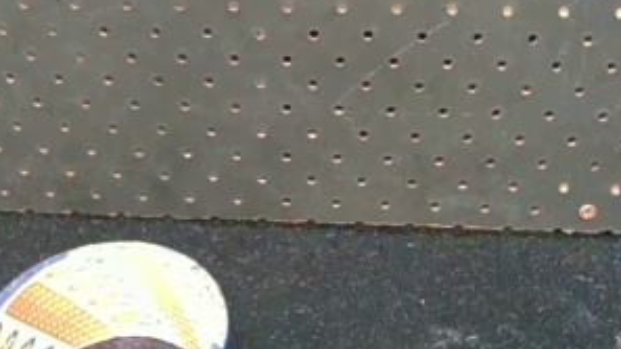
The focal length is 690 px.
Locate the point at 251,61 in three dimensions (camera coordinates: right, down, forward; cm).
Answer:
(-2.9, -5.6, 33.5)

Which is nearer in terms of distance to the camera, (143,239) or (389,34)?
(389,34)

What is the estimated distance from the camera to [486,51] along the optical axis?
1.071 feet

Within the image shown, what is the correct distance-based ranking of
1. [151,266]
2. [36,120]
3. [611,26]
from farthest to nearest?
[36,120], [611,26], [151,266]

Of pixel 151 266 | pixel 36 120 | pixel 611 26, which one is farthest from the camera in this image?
pixel 36 120

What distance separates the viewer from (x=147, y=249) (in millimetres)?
271

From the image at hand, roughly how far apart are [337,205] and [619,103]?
0.148 m

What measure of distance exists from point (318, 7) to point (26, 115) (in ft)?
0.538

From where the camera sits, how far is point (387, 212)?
36.6 cm

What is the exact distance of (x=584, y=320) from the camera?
315mm

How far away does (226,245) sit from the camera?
35.6cm

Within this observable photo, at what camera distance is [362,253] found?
352 millimetres

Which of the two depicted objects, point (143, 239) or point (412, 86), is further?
point (143, 239)

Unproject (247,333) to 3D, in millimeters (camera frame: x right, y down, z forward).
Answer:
(-28, 70, 307)

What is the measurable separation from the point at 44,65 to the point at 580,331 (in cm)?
28.4

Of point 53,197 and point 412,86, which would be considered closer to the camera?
point 412,86

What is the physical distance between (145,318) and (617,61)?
0.247 m

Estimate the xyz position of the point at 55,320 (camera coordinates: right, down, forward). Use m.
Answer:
(-0.104, 0.059, 0.277)

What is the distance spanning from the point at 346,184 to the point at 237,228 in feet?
0.205

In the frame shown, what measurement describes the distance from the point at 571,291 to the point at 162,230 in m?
0.207

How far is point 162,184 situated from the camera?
14.44 inches

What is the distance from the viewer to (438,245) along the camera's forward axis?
357mm

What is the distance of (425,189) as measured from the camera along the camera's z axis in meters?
0.359
